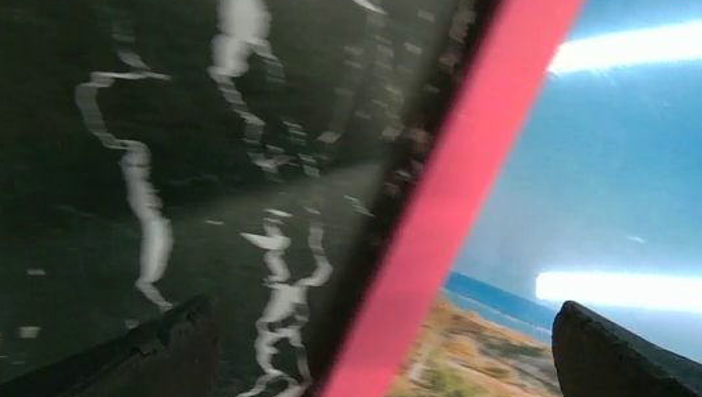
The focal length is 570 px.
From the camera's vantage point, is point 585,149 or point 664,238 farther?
point 664,238

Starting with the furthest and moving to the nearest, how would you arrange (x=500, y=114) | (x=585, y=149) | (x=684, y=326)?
(x=684, y=326), (x=585, y=149), (x=500, y=114)

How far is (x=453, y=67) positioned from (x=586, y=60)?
4.8cm

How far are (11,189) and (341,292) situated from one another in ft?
0.359

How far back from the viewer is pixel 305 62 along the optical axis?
176 mm

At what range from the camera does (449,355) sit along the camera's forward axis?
23.0 centimetres

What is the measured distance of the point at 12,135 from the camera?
0.539 ft

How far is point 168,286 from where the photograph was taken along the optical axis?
0.194 metres

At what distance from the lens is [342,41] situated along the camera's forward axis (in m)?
0.176

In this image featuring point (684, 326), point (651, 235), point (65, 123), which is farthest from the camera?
point (684, 326)

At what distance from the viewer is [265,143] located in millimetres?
183

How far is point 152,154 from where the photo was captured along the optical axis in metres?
0.176

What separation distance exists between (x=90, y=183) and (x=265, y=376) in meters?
0.096

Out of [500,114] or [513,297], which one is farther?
[513,297]

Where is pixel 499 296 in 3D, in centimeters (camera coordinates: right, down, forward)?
(6.0, 3.9, 22.4)

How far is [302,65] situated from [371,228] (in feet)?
0.204

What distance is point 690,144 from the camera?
21.9 centimetres

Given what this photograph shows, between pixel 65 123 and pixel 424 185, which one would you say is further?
pixel 424 185

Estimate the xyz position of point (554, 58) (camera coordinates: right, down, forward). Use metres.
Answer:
(0.065, -0.045, 0.181)

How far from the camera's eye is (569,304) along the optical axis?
137mm

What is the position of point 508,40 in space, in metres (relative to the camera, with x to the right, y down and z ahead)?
(0.050, -0.049, 0.179)

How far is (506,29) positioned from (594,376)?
0.362ft

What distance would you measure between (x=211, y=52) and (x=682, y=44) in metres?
0.162
